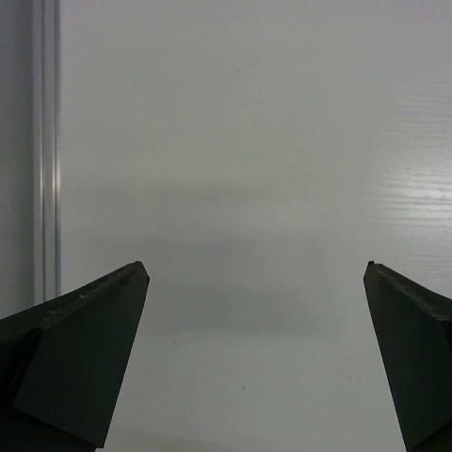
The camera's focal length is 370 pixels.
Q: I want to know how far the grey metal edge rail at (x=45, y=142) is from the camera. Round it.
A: 33 cm, roughly.
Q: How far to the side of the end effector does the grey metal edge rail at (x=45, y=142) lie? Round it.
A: It's 19 cm left.
